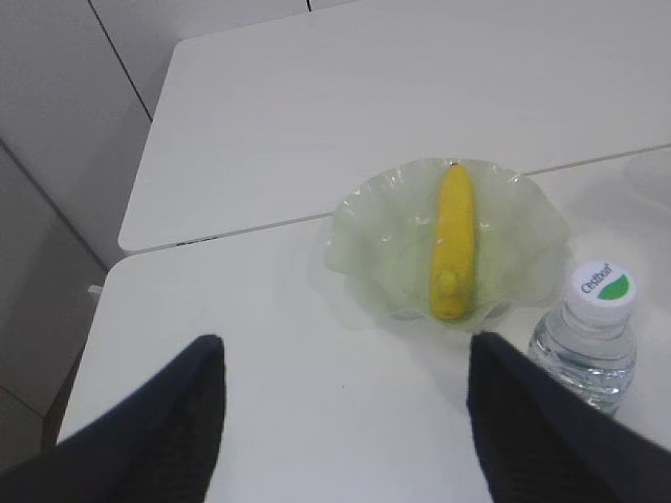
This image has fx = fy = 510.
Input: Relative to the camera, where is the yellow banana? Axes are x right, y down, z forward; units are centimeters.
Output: [8.9, 3.6, 39.2]
